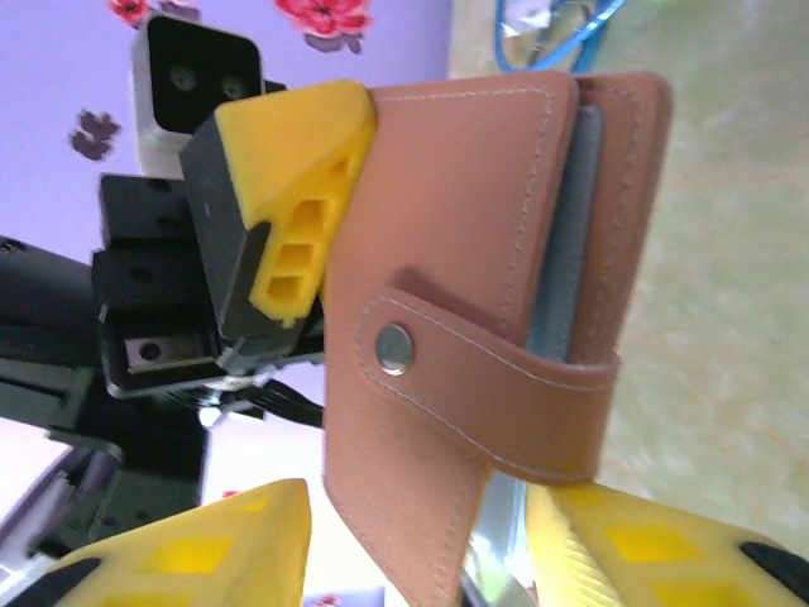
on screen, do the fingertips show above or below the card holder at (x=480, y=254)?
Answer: below
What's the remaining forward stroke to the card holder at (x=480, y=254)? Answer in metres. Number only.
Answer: 0.014
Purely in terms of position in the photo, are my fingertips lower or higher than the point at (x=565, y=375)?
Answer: lower
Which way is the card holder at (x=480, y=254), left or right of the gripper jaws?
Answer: right
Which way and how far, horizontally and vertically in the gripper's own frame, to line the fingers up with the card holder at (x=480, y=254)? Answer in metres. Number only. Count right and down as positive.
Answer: 0.011, -0.043
